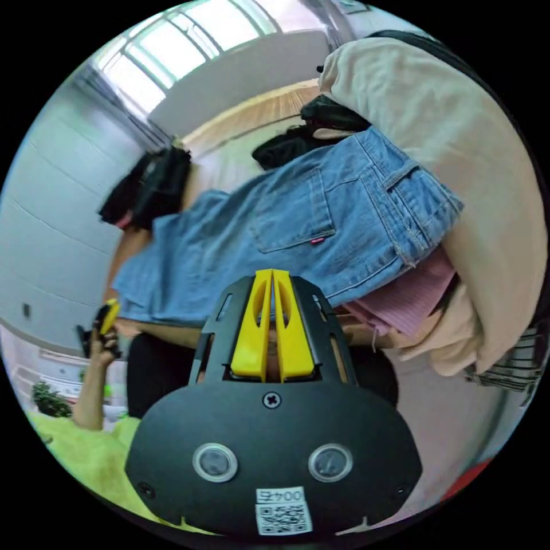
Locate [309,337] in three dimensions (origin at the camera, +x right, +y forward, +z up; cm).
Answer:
(1.6, 7.3, -2.7)

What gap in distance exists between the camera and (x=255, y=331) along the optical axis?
75mm

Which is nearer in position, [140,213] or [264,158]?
[264,158]

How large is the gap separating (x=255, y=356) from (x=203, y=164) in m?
0.941

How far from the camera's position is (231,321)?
79 mm

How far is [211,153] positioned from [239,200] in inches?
24.75

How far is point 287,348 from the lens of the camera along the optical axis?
0.068m

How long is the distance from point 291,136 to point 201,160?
1.916 feet

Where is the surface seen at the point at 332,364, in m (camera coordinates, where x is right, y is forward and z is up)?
(0.024, 0.062, -0.036)

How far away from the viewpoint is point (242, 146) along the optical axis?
1.783 ft

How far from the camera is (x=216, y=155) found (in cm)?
61.9

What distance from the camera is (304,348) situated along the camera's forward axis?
69 mm

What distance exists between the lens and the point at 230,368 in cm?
6.2

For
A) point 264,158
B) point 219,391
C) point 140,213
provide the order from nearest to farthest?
point 219,391 → point 264,158 → point 140,213

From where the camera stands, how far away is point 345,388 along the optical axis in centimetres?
4.7

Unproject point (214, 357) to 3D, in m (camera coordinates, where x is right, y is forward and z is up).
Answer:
(-0.027, 0.063, -0.034)

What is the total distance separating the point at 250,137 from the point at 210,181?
28.8 centimetres

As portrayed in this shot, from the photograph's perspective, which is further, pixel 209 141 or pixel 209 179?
pixel 209 141

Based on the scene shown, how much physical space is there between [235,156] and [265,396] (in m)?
0.758

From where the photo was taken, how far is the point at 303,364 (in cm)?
6.2

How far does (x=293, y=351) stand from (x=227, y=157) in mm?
783

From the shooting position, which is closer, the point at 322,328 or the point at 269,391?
the point at 269,391

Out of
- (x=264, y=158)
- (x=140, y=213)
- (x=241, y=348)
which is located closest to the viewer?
(x=241, y=348)
